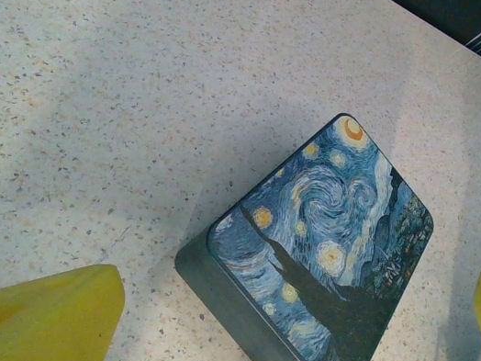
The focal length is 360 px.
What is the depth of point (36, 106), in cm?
24.7
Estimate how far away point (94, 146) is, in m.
0.257
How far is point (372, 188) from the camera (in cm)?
28.4
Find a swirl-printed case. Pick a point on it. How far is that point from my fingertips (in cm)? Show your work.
Where the fingertips would meet: pixel (297, 285), depth ~ 9.3 cm
Swirl-printed case: pixel (318, 251), depth ~ 23.2 cm
Forward = object depth - fingertip depth = 23.2 - 9.3 = 13.9 cm
Right of the fingertips ~ 1.5 cm
Down from the fingertips ~ 2.9 cm
Total distance = sqrt(forward**2 + right**2 + down**2) = sqrt(13.9**2 + 1.5**2 + 2.9**2) = 14.3 cm
